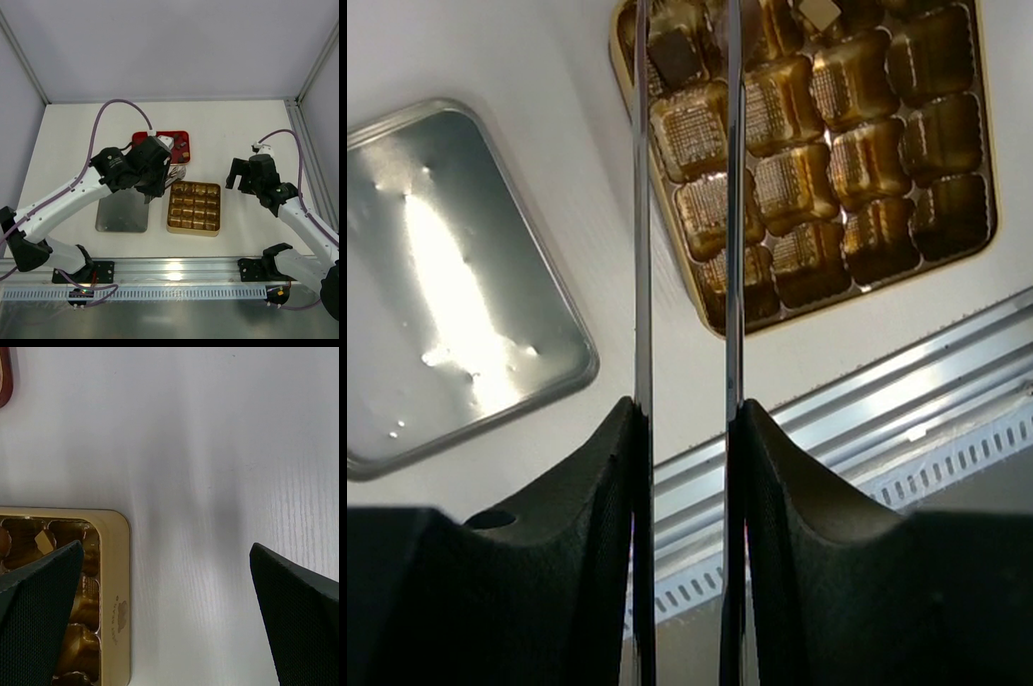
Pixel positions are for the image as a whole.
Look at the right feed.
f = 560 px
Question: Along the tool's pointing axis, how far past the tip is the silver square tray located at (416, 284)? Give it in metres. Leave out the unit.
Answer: 0.160

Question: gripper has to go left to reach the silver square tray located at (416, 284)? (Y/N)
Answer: Y

